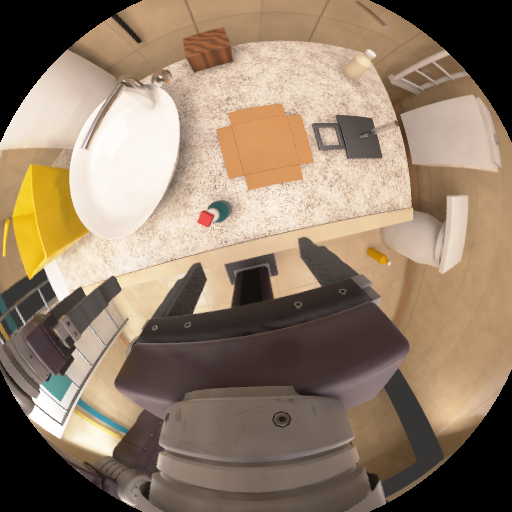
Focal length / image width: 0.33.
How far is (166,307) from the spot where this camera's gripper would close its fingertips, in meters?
0.10

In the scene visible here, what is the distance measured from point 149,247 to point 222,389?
66.5cm

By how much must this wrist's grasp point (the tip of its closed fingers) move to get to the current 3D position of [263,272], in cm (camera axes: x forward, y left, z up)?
(99.4, -5.9, -11.1)

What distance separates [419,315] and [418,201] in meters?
1.49

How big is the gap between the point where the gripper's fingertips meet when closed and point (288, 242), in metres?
0.39

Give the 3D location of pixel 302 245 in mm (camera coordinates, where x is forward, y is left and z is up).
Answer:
(164, -47, 10)

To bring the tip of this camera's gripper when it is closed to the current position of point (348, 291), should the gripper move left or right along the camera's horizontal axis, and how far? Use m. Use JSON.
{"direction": "right", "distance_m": 0.046}

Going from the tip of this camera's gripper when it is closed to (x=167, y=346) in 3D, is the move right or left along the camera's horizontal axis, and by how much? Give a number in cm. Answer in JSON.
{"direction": "left", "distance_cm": 3.1}

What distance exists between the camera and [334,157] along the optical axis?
461mm

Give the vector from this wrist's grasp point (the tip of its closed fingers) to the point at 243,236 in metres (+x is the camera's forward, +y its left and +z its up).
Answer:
(0.371, 0.035, 0.069)

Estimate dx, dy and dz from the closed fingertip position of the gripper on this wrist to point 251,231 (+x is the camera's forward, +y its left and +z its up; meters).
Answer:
(0.366, 0.009, 0.085)

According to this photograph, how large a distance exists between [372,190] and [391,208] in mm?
133

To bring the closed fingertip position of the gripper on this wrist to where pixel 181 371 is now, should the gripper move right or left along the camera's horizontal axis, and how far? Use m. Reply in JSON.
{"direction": "left", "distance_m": 0.019}

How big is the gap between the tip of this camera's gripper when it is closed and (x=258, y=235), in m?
0.38

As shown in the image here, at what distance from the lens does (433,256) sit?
0.81 metres

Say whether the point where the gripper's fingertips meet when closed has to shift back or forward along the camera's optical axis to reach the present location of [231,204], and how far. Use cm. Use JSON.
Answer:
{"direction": "forward", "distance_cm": 33.2}

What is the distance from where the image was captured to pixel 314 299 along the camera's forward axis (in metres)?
0.07

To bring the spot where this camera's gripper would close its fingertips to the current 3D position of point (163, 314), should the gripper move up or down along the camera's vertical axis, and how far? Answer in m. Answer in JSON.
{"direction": "down", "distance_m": 0.036}

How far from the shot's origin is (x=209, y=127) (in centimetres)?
42.0

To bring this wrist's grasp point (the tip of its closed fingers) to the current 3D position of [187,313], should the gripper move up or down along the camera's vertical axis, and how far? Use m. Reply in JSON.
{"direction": "down", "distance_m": 0.042}
